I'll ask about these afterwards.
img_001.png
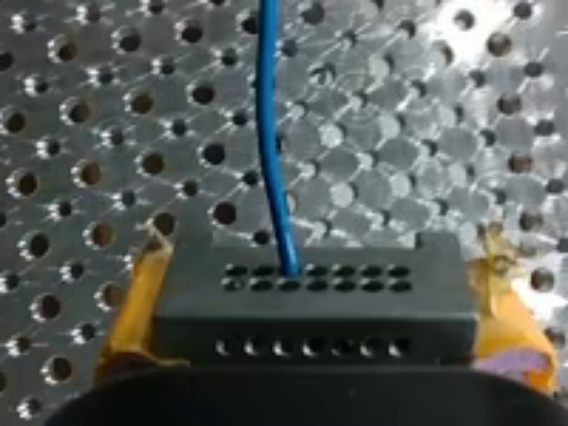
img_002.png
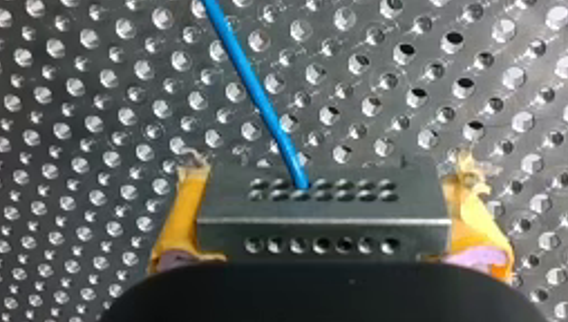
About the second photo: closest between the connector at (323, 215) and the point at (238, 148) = the connector at (323, 215)
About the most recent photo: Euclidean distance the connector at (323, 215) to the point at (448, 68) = 7.0 inches
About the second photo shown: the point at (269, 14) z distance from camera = 11.0 inches
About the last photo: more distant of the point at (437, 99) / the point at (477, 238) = the point at (437, 99)
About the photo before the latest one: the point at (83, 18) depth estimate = 11.5 inches
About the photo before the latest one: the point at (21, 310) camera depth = 11.1 inches
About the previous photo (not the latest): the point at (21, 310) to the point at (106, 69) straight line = 3.3 inches
